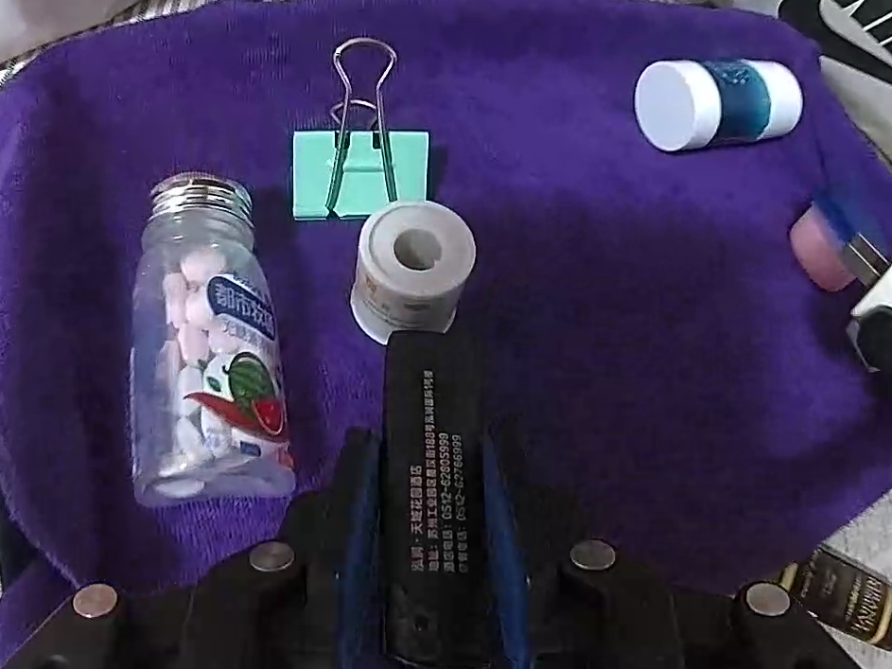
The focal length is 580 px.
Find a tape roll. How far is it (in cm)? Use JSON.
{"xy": [413, 244], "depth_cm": 14.4}
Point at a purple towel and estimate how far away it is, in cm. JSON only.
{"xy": [665, 356], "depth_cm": 16.8}
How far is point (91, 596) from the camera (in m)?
0.063
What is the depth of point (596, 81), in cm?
21.9
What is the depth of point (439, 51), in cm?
19.8
